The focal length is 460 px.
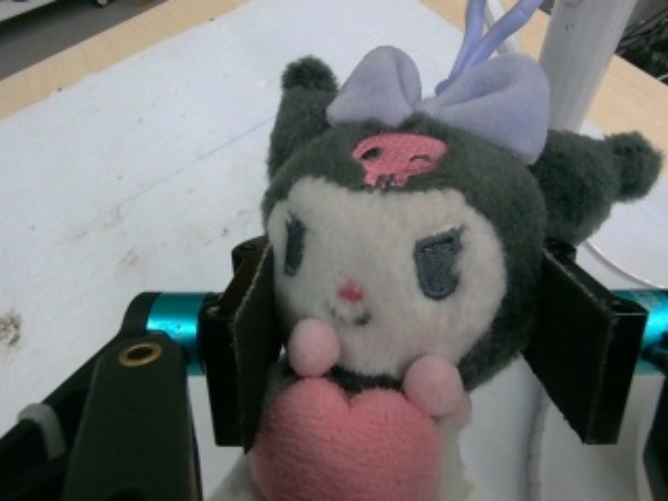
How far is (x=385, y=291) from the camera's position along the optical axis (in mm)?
73

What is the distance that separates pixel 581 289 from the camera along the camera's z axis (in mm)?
72

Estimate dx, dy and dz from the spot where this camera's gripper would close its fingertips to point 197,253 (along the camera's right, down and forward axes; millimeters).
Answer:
(-88, -5, 142)

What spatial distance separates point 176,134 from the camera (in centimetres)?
30.4

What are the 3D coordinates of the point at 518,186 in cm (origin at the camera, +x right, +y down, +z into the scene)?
(3.1, -1.1, 7.6)

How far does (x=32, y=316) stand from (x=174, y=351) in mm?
231

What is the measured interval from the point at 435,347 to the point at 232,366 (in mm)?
33

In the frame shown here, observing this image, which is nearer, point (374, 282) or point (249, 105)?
point (374, 282)

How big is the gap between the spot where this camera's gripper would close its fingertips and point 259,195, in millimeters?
170

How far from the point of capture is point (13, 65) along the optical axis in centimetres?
151.0

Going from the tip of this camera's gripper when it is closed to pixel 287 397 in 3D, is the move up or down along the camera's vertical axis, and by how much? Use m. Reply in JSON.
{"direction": "down", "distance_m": 0.018}

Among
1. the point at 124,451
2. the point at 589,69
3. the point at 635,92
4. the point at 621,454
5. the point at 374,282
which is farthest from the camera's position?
the point at 635,92

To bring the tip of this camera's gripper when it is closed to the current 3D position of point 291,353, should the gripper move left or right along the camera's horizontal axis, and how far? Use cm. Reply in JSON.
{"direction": "left", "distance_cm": 2.0}

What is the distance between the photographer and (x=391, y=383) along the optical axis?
0.078 meters

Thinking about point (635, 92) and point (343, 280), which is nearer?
point (343, 280)

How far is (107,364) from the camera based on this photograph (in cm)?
6.4

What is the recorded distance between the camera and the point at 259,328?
7.9cm

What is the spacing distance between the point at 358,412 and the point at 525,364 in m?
0.149

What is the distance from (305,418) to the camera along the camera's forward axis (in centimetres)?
7.2

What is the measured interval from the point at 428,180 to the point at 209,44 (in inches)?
12.93

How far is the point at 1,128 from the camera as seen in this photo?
0.335m

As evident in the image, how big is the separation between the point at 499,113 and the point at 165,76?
0.317 metres

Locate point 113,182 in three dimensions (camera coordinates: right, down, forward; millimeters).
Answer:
(-139, -43, 291)

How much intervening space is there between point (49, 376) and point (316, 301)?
214 mm

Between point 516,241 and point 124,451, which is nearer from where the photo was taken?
point 124,451

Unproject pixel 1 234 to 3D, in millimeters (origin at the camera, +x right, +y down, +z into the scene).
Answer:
(-204, -10, 283)

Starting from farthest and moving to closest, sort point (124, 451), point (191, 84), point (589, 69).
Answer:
point (191, 84), point (589, 69), point (124, 451)
